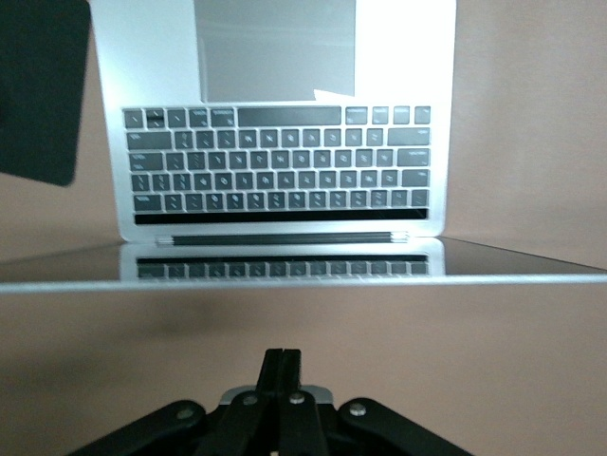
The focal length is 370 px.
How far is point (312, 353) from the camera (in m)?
0.37
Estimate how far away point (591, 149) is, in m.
0.34
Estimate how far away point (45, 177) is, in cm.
33.3
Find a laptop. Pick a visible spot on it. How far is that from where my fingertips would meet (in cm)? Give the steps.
Where the fingertips would meet: pixel (283, 371), depth ≈ 16.4 cm
Laptop: pixel (270, 123), depth ≈ 32.4 cm
Ahead = object depth − fingertip depth = 32.4 − 16.4 = 16.0 cm
Right of the fingertips ≈ -2.1 cm
Down from the fingertips ≈ -15.8 cm
Straight-line distance = √(ahead² + right² + down²) = √(16.0² + (-2.1)² + (-15.8)²) = 22.6 cm
